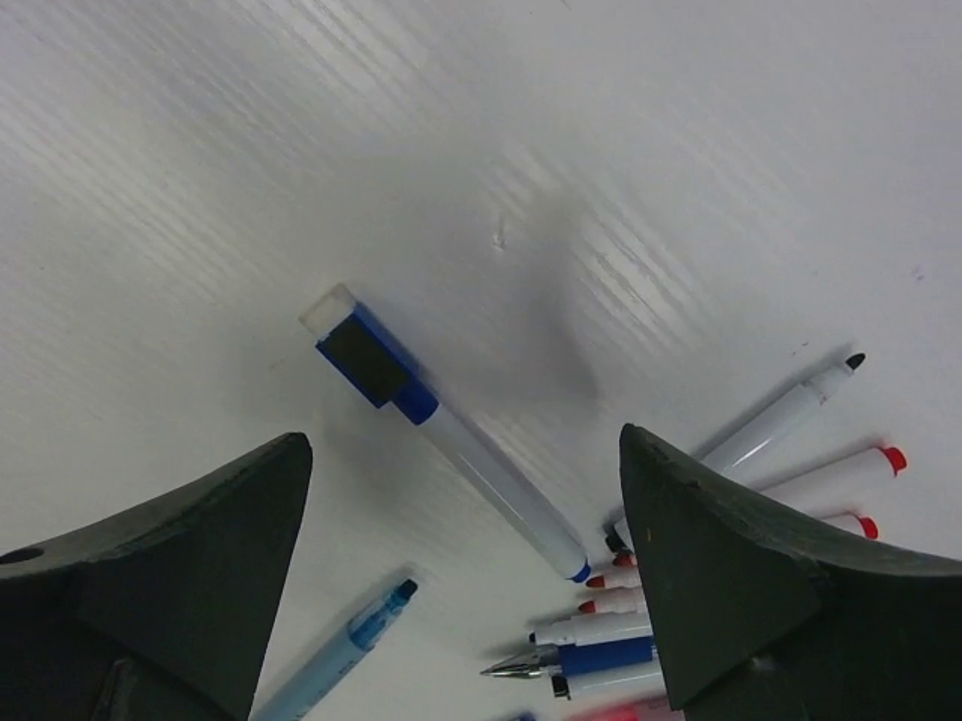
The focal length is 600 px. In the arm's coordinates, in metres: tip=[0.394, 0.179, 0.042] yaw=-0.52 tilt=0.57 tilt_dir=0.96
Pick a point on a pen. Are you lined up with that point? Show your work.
Pen: at (358, 346)
Spot straight below the gripper: (461, 420)
Gap right in the picture ≈ -0.025 m
Gap up in the picture ≈ 0.024 m
Picture right, in the arm's axes = (cos(yaw), sin(yaw)) = (cos(-0.52), sin(-0.52)) = (0.868, -0.497)
Picture up, in the arm's axes = (-sin(yaw), cos(yaw)) = (0.497, 0.868)
Move = gap right * picture right + gap up * picture up = -0.025 * (0.868, -0.497) + 0.024 * (0.497, 0.868) = (-0.010, 0.033) m
New position = tip + move = (0.394, 0.179) + (-0.010, 0.033) = (0.384, 0.212) m
Length of the move = sqrt((-0.010)^2 + 0.033^2) = 0.034 m
Lined up (within 0.02 m)? 0.034 >= 0.02, so no
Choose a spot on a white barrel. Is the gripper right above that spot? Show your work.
White barrel: at (822, 491)
Spot straight below the gripper: (461, 420)
Gap right in the picture ≈ 0.106 m
Gap up in the picture ≈ -0.027 m
Picture right, in the arm's axes = (cos(yaw), sin(yaw)) = (cos(-0.52), sin(-0.52)) = (0.868, -0.497)
Picture up, in the arm's axes = (-sin(yaw), cos(yaw)) = (0.497, 0.868)
Move = gap right * picture right + gap up * picture up = 0.106 * (0.868, -0.497) + (-0.027) * (0.497, 0.868) = (0.079, -0.076) m
New position = tip + move = (0.394, 0.179) + (0.079, -0.076) = (0.473, 0.103) m
Length of the move = sqrt(0.079^2 + (-0.076)^2) = 0.110 m
Lined up (within 0.02 m)? 0.110 >= 0.02, so no
